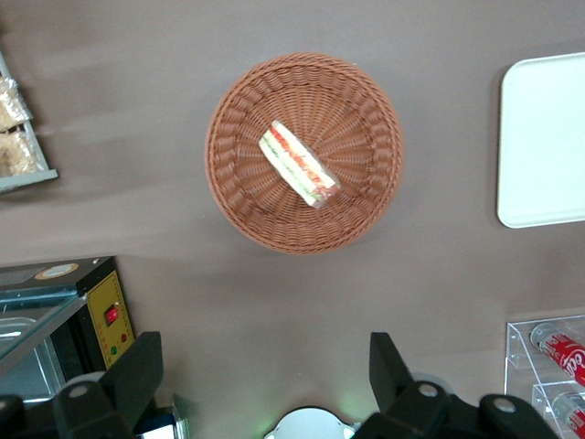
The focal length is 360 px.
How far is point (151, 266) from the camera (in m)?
0.63
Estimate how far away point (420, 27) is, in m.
0.53
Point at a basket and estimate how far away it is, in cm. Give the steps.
Pixel: (356, 128)
Opposite edges: (304, 53), (304, 253)
Size in pixels = 253 - 53 = 200 px
Real size: about 29.2 cm
Distance = focal length * real size / size in pixels = 360 * 29.2 / 200 = 52.6 cm
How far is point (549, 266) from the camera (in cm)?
62.8
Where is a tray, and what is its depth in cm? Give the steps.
Pixel: (543, 139)
Opposite edges: (540, 58), (540, 225)
Size in pixels = 225 - 58 = 167 px
Real size: about 26.7 cm
Distance = focal length * real size / size in pixels = 360 * 26.7 / 167 = 57.6 cm
